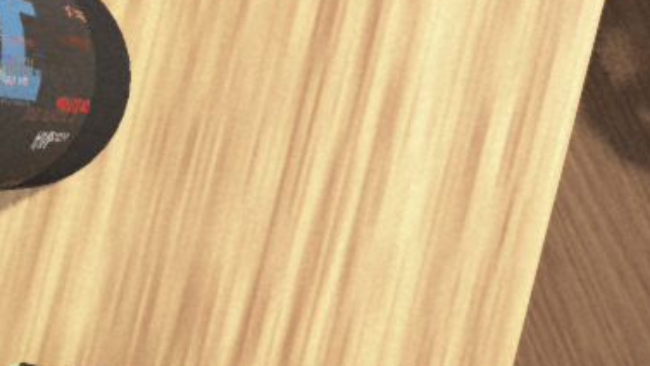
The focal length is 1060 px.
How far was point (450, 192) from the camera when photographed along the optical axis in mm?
414

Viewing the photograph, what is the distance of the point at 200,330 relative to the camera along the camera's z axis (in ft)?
1.406

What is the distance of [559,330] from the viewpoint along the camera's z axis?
0.733 metres

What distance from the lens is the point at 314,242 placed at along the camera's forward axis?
42.2 centimetres

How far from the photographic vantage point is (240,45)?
423 mm

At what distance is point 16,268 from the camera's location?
437 millimetres

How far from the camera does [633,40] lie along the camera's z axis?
0.720 meters
